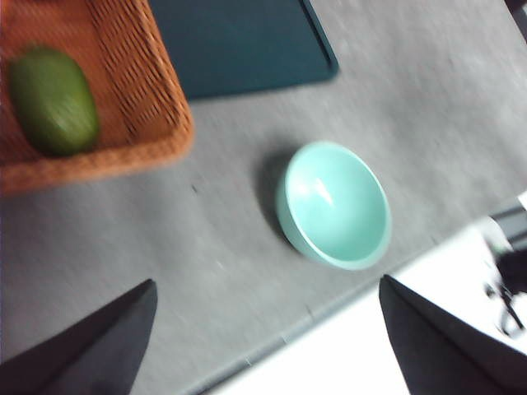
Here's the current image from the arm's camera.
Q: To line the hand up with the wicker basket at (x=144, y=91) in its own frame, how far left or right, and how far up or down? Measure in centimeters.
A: You'd move 10.2 cm left and 4.5 cm up.
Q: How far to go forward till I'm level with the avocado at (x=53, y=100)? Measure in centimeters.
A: 14.8 cm.
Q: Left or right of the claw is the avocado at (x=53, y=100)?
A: Easy: left.
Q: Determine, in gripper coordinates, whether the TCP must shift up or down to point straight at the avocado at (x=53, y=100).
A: You'd move up.
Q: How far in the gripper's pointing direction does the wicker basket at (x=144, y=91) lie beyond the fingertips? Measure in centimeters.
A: 21.0 cm in the pointing direction.
